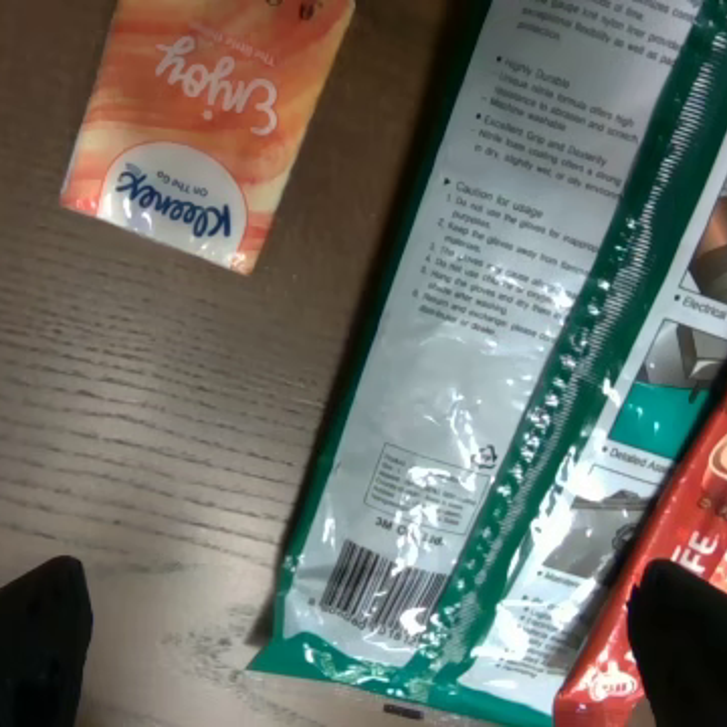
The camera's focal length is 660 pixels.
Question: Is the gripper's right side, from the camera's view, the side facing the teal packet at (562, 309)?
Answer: yes

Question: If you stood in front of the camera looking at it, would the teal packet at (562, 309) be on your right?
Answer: no

